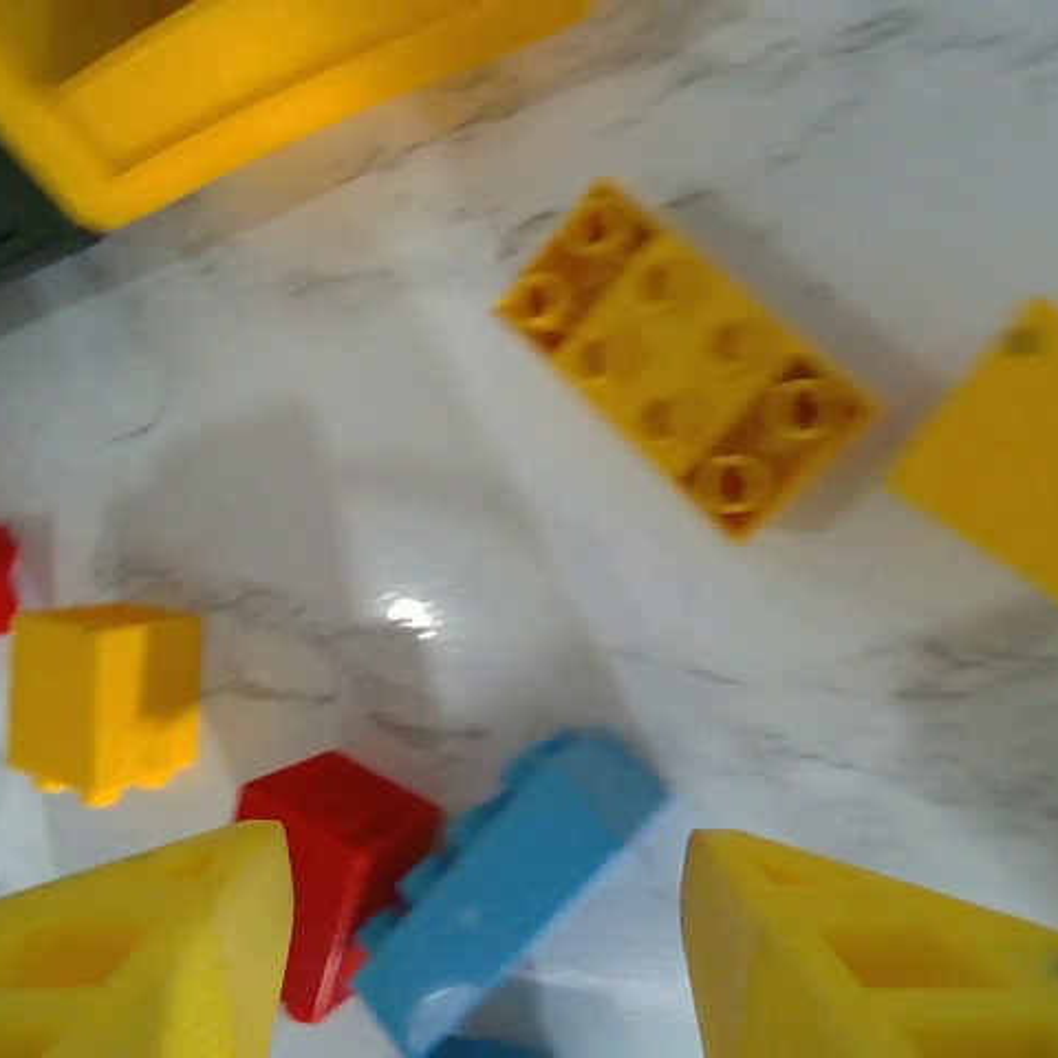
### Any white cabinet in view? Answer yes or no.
no

### Find a flat yellow brick and give the pixel.
(682, 351)

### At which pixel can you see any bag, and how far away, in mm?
not visible

### Depth of the red brick located at (340, 849) from the viewer?
164 mm

